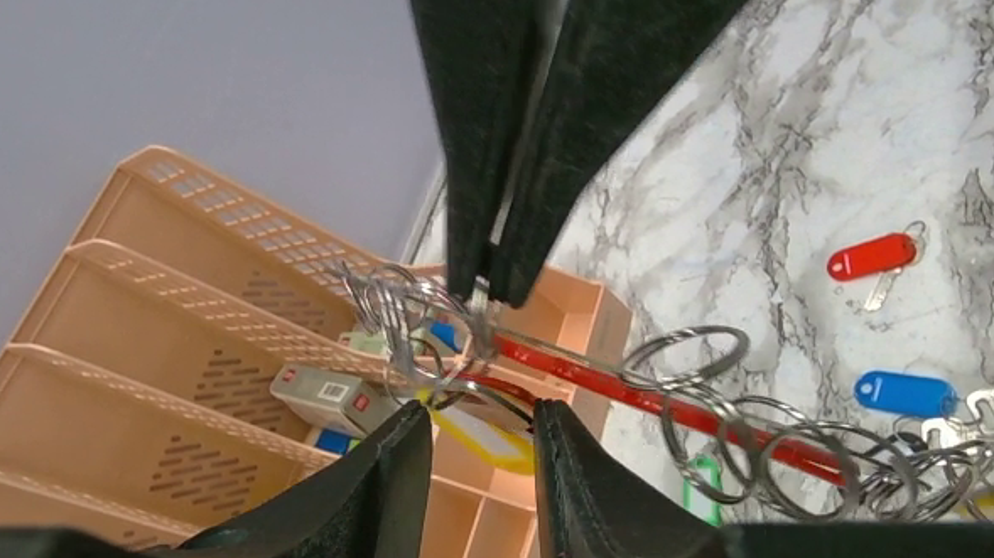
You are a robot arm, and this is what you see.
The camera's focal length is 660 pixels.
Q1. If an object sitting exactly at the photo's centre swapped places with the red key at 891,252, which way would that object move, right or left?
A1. right

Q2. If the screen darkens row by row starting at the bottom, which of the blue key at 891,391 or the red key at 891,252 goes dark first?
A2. the blue key

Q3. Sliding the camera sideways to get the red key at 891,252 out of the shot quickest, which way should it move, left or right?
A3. left

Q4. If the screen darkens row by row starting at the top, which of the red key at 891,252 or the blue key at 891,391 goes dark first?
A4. the red key

